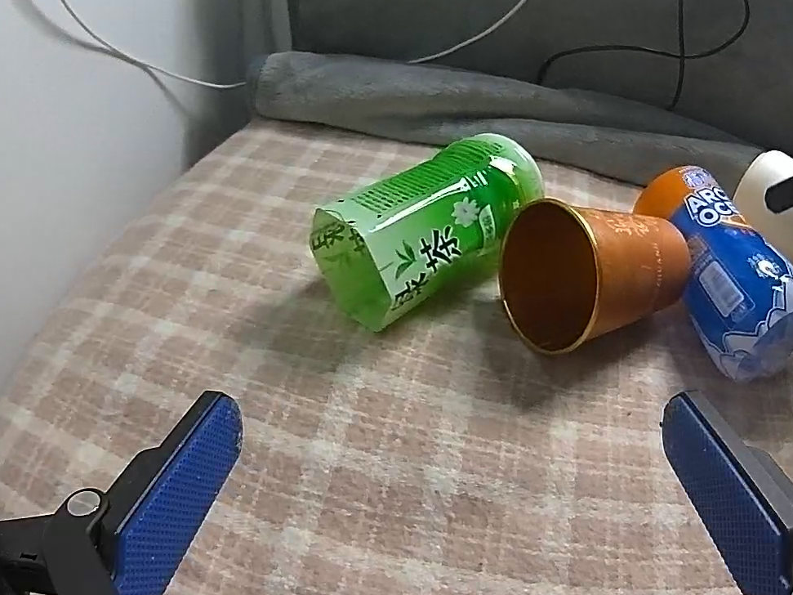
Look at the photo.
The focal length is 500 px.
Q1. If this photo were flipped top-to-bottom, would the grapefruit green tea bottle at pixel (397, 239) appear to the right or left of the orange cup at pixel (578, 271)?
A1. left

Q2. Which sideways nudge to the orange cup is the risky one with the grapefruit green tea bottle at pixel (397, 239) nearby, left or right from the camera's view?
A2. left

